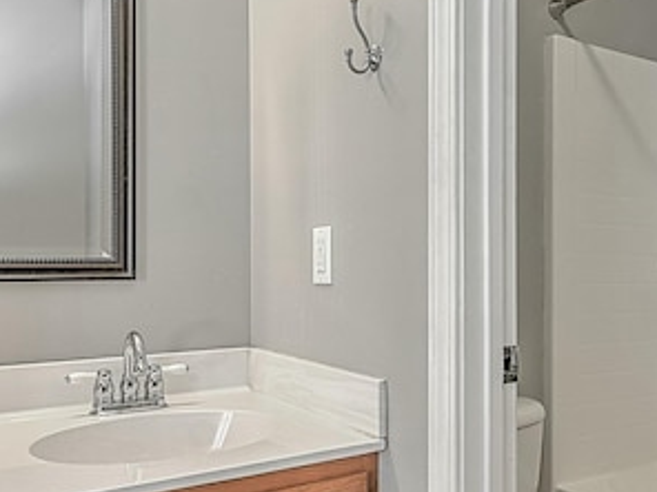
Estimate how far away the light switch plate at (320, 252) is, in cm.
139.9
